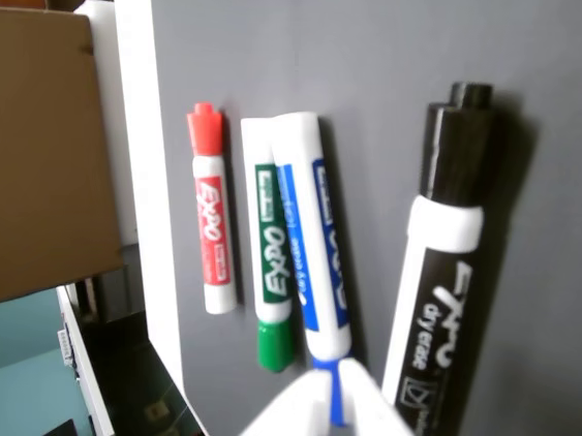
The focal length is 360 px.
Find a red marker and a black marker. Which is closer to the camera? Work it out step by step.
Red marker: pixel (212, 219), depth: about 21.1 cm
Black marker: pixel (445, 271), depth: about 9.0 cm
Comparison: 9.0 < 21.1
Closer to the camera: black marker
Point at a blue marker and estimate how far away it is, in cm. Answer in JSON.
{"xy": [315, 239], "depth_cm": 13.4}
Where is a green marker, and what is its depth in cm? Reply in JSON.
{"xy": [267, 260], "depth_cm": 16.3}
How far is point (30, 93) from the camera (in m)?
0.568
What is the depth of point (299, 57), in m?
0.148
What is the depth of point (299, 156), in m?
0.133
